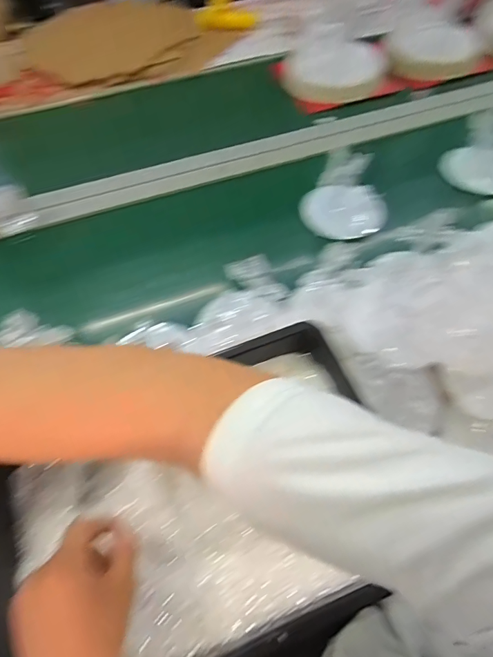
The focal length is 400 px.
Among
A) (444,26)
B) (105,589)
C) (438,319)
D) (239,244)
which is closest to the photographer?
(105,589)

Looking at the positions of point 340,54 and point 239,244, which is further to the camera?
point 340,54

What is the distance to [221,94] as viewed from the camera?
1.15m

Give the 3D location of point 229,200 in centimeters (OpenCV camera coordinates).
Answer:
(-3.4, -26.0, 81.1)

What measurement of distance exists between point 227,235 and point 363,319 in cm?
42.9

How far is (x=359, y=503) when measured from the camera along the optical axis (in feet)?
0.58

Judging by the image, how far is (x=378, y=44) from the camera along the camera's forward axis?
934mm

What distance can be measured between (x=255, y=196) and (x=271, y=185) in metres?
0.04

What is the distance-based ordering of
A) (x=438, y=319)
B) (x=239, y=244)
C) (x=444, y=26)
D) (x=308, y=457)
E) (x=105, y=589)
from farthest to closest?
1. (x=444, y=26)
2. (x=239, y=244)
3. (x=438, y=319)
4. (x=105, y=589)
5. (x=308, y=457)

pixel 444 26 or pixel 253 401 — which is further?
pixel 444 26

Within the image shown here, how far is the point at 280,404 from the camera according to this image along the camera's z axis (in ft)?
0.70

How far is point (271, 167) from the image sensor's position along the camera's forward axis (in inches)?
28.57

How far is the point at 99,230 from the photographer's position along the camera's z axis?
33.79 inches

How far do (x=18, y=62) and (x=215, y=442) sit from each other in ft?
3.61

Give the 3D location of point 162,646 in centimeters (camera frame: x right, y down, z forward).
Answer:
(-7.7, 29.3, 36.7)

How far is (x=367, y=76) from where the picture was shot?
0.97 m

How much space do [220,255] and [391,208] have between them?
1.309ft

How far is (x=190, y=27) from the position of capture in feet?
3.23

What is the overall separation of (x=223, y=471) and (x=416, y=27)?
1.24 metres

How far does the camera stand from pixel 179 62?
983 mm

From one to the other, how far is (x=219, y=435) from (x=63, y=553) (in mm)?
194

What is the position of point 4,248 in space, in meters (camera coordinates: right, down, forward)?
(-0.488, -0.161, 0.805)

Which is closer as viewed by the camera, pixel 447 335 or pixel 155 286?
pixel 447 335
